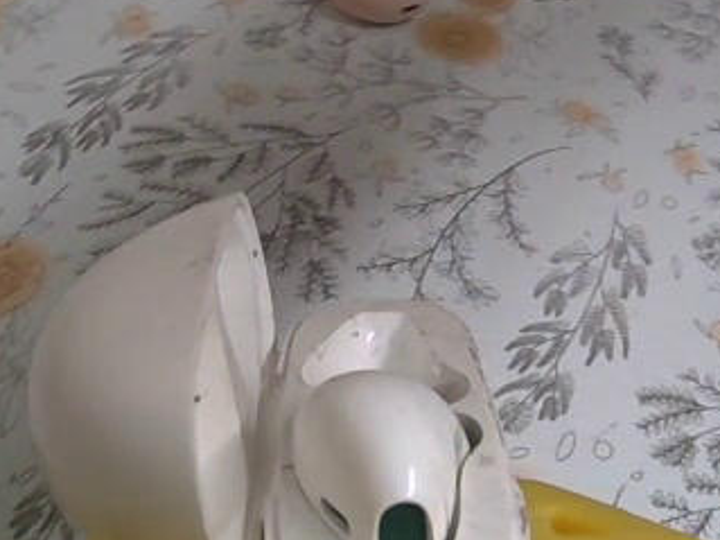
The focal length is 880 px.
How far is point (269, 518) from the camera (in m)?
0.065
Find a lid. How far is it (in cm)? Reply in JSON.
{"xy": [156, 344], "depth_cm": 6.1}
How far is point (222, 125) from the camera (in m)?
0.338
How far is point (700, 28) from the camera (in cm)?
43.1
